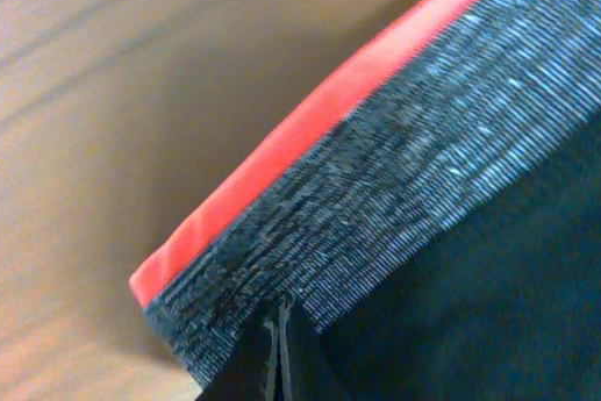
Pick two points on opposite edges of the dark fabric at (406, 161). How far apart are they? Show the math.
True size ≈ 3.9 cm
Endpoints: (359, 107), (458, 221)
Apparent size = √((458 − 359)² + (221 − 107)²) = 151 px
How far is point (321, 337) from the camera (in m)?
0.10
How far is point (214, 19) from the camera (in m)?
0.10
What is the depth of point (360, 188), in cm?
9.4
